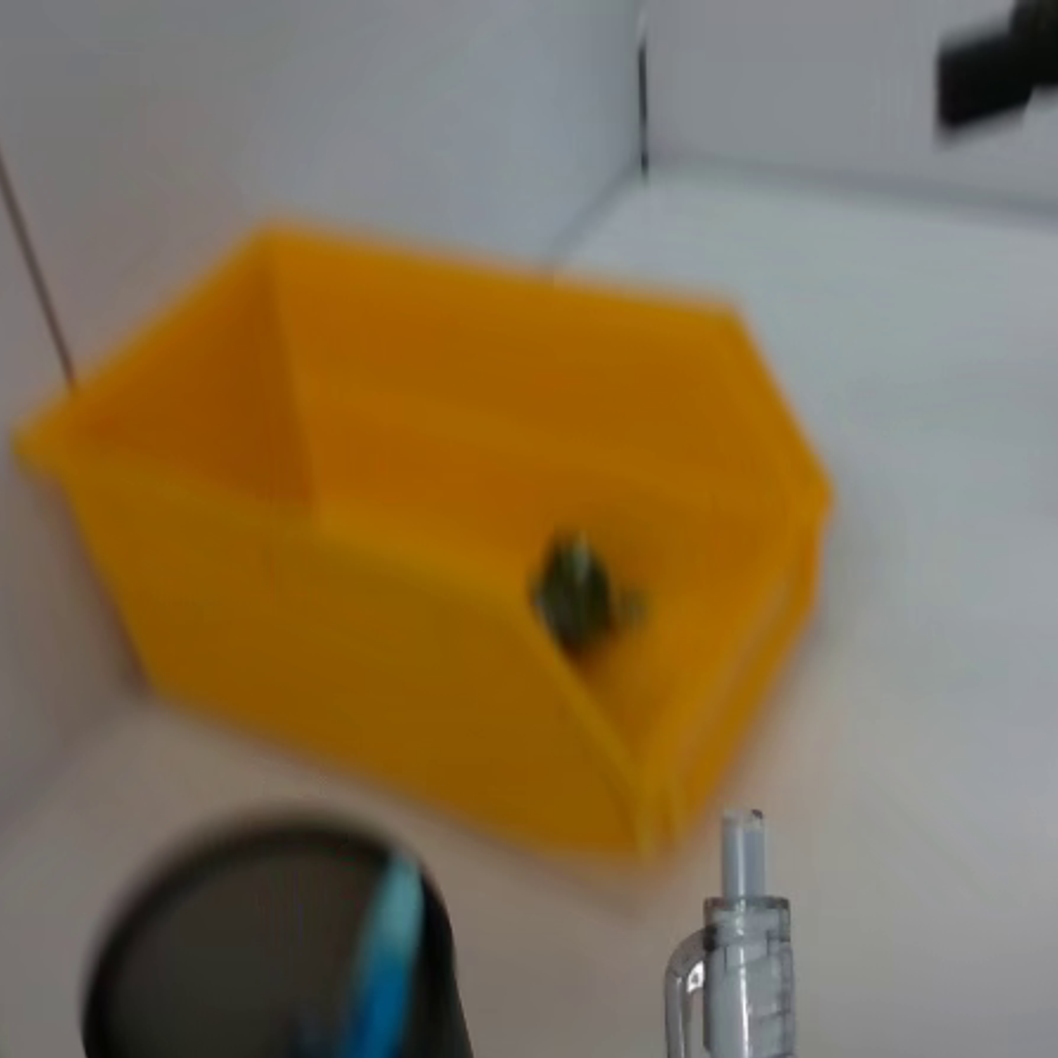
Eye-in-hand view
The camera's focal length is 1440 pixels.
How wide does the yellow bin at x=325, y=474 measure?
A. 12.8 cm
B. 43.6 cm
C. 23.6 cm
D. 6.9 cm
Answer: C.
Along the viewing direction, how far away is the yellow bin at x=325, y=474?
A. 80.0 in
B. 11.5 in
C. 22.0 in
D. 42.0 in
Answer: C.
